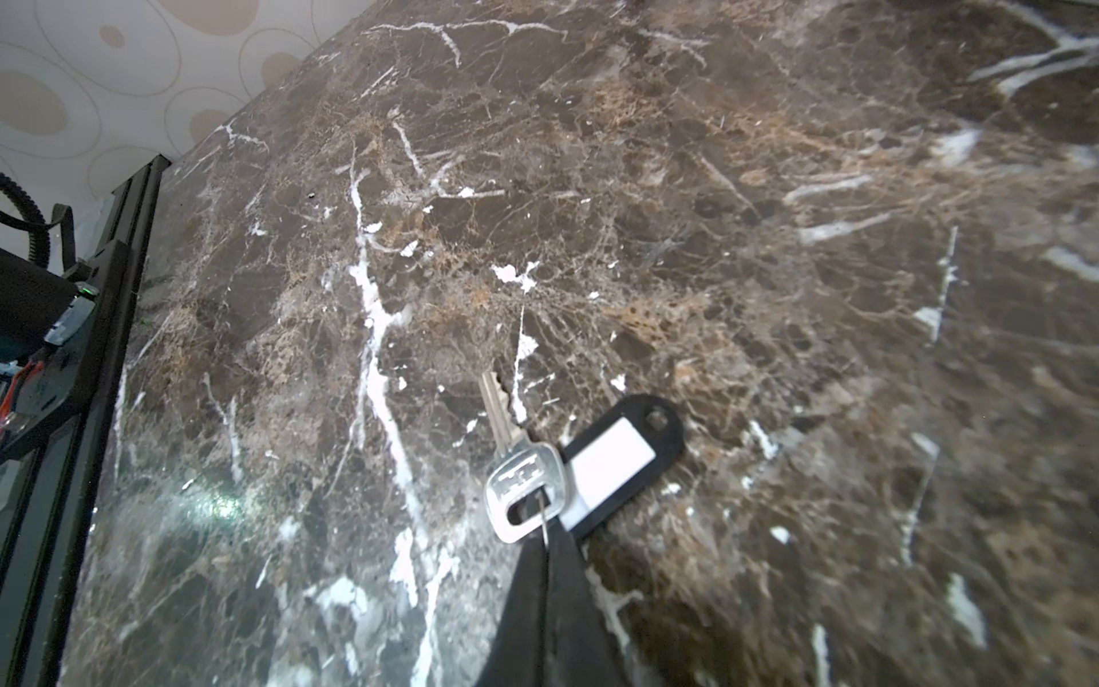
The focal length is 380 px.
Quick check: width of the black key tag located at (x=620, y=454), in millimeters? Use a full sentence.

The black key tag located at (x=620, y=454) measures 21 mm across.

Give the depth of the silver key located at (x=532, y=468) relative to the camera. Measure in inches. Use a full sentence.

The camera is separated from the silver key located at (x=532, y=468) by 4.3 in.

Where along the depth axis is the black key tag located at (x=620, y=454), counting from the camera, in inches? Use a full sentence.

The range from the camera to the black key tag located at (x=620, y=454) is 4.1 in.

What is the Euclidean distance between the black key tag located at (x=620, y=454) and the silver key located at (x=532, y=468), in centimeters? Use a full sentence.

The actual distance between the black key tag located at (x=620, y=454) and the silver key located at (x=532, y=468) is close to 2.5 cm.

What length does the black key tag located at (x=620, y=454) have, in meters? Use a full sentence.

Physically, the black key tag located at (x=620, y=454) is about 0.035 m in length.

